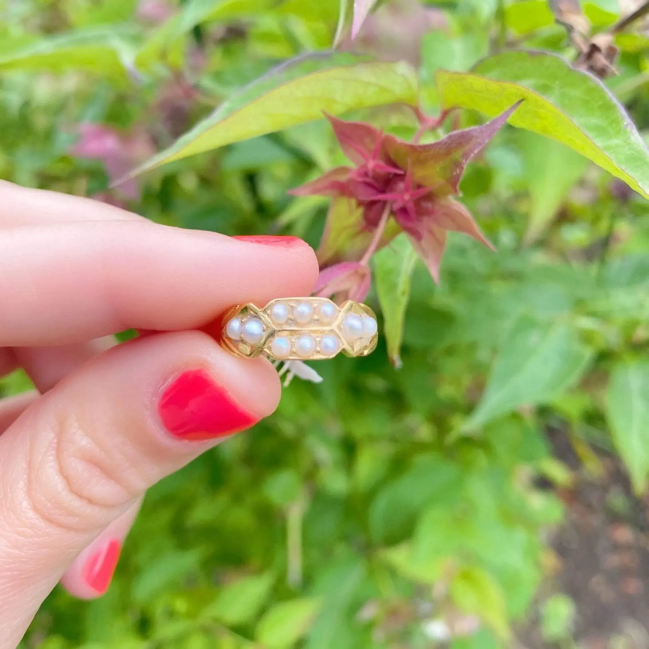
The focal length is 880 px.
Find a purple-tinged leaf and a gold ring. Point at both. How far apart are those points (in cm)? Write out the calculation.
Purple-tinged leaf: pixel (444, 154), depth ≈ 12.3 cm
Gold ring: pixel (300, 330), depth ≈ 13.4 cm
Offset in the image plane ≈ 3.2 cm
Depth offset = 13.4 − 12.3 = 1.1 cm
Total distance = √(offset in the image plane² + depth offset²) = √(3.2² + 1.1²) = 3.4 cm
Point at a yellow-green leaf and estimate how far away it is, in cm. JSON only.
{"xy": [394, 290], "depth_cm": 13.8}
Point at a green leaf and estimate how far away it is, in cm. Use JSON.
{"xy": [294, 101], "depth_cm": 13.2}
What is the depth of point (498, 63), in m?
0.14
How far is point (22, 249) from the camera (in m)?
0.14
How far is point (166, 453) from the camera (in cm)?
15.8
